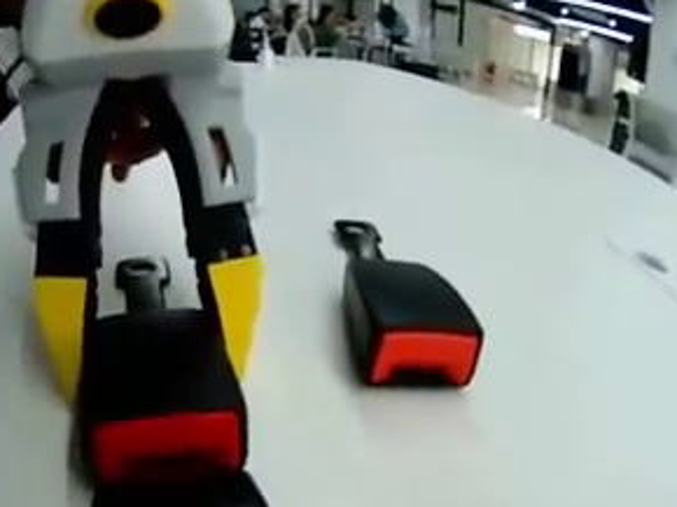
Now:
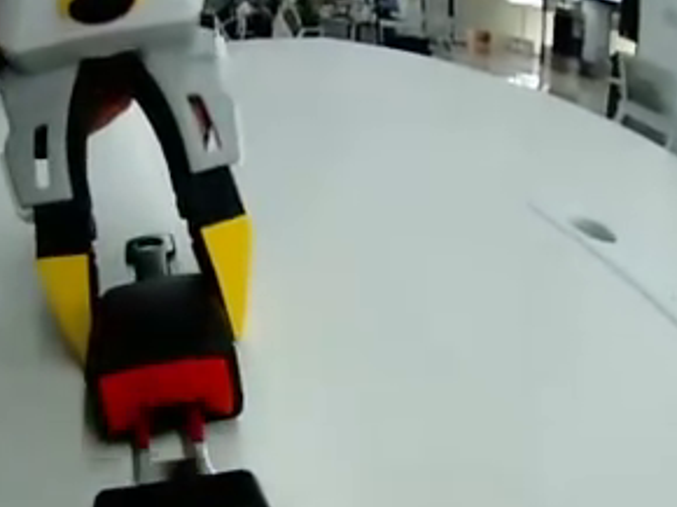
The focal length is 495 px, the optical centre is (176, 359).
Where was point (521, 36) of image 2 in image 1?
[527, 69]
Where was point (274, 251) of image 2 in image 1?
[437, 252]
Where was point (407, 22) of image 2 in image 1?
[417, 48]
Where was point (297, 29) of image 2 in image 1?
[310, 48]
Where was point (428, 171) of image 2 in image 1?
[515, 198]
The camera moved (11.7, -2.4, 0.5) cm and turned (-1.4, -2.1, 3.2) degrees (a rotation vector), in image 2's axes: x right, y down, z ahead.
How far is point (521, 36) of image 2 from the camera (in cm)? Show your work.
Match in image 1: (527, 69)
Lens distortion: too large to triangulate
Depth ≈ 338.6 cm
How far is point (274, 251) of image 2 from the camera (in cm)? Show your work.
Match in image 1: (437, 252)
Lens distortion: too large to triangulate
Depth ≈ 26.4 cm
